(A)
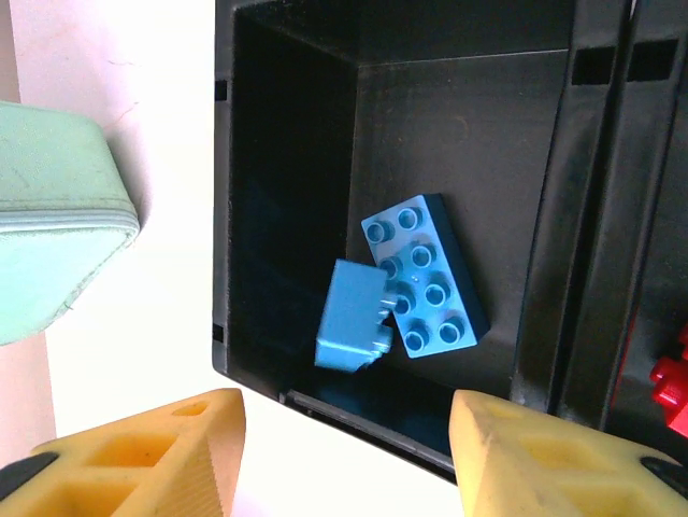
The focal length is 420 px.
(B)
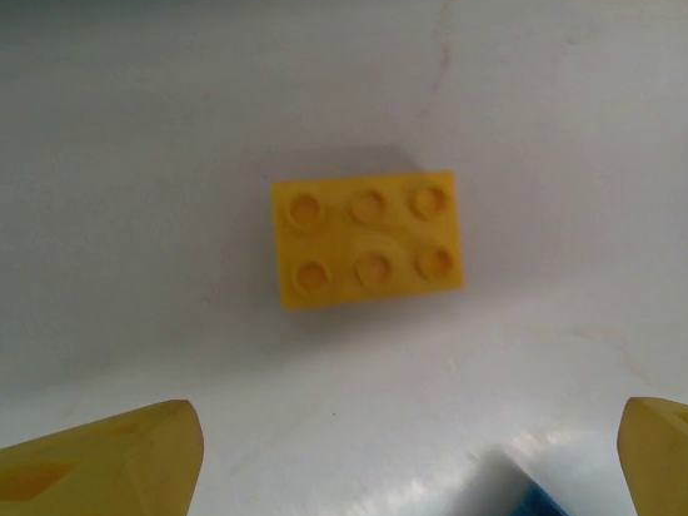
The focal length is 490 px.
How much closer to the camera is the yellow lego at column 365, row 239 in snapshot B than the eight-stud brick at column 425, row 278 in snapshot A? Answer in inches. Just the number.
2.0
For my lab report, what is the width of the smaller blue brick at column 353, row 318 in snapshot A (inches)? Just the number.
1.0
